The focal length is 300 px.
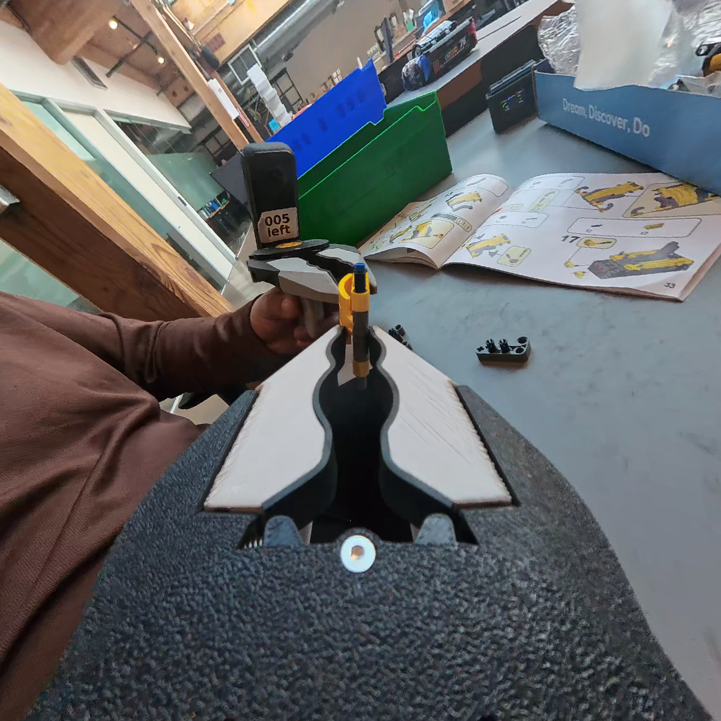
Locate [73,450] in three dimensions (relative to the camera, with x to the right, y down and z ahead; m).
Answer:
(-0.235, 0.073, 0.247)

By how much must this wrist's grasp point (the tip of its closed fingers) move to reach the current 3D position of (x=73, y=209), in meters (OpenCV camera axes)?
(-0.563, -0.282, 0.442)

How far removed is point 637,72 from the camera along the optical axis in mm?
219

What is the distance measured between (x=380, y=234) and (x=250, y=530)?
1.442 ft

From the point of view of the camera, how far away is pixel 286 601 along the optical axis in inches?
1.81

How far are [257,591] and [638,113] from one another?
36.2cm

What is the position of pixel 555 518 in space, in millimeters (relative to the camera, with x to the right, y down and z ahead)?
(39, 32, 61)

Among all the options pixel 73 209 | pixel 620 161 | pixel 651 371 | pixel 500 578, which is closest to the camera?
pixel 500 578

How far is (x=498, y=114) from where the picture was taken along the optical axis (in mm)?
446

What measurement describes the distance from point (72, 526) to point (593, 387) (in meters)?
0.343

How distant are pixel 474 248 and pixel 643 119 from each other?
0.140 meters

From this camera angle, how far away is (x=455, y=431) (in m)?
0.081

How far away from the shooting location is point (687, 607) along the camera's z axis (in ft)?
0.325

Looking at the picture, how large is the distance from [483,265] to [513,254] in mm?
23

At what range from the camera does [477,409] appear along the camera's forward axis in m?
0.088

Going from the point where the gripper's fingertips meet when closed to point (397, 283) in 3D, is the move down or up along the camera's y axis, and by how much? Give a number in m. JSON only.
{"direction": "up", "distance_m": 0.071}

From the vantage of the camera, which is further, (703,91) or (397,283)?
(397,283)

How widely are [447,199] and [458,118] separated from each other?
39.3cm

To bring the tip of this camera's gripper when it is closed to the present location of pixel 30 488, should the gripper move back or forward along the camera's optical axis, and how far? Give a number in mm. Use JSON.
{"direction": "forward", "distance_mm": 57}

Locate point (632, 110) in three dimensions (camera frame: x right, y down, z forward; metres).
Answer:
(0.207, -0.190, 0.230)

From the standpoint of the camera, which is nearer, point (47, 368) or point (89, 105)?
point (47, 368)

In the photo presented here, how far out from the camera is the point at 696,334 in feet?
0.489

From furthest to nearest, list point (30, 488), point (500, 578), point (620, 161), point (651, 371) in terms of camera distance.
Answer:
point (620, 161), point (30, 488), point (651, 371), point (500, 578)

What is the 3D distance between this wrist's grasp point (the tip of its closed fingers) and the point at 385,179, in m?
0.377

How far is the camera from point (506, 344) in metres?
0.188

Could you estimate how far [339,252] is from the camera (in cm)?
25.5
